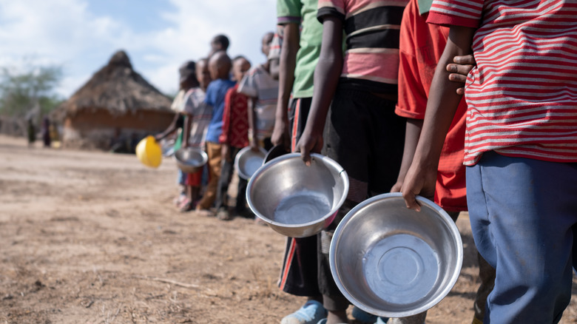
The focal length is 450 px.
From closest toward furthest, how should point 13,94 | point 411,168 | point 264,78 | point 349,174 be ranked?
point 411,168, point 349,174, point 264,78, point 13,94

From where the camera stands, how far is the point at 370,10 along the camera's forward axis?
1792mm

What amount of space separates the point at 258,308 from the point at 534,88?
5.53 ft

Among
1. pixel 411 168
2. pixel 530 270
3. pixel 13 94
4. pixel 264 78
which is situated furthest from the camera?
pixel 13 94

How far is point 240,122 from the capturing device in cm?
502

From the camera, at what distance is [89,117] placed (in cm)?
1958

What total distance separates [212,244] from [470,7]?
298 cm

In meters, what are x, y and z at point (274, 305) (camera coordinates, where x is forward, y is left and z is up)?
(2.38, 0.07, -0.75)

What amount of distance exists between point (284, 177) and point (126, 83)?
65.6 ft

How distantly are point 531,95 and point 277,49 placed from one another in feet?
7.09

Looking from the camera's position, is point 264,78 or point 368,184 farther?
point 264,78

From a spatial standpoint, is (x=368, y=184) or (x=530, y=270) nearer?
(x=530, y=270)

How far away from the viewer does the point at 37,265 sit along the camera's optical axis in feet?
9.30

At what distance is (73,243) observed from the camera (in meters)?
3.48

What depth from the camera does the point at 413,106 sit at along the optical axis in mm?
1580

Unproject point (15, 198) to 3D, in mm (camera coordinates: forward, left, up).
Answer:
(5746, 3476, -466)

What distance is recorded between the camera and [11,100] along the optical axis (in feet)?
154

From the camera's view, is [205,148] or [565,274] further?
[205,148]

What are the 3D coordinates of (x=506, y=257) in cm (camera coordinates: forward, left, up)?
(115, -56, -24)

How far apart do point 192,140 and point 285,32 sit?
3.62 m

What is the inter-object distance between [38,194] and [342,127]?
226 inches

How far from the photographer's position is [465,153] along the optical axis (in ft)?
4.27

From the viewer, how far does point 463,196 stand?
1.54m
